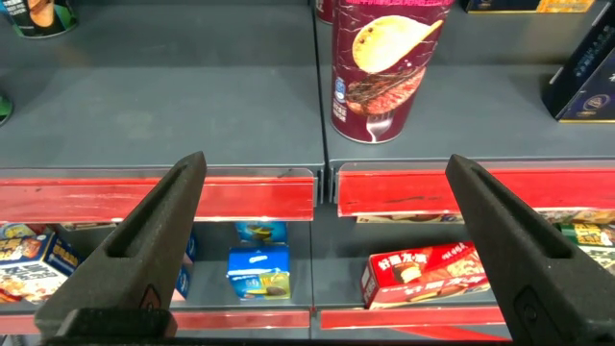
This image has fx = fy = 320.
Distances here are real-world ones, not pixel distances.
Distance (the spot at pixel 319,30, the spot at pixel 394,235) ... 16.3 in.
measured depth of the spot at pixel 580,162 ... 9.5 in.
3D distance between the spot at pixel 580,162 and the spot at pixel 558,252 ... 8.7 in.
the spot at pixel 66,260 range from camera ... 18.7 in.
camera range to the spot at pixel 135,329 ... 2.4 in.
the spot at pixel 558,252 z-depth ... 3.1 in.
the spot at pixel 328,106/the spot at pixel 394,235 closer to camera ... The spot at pixel 328,106.
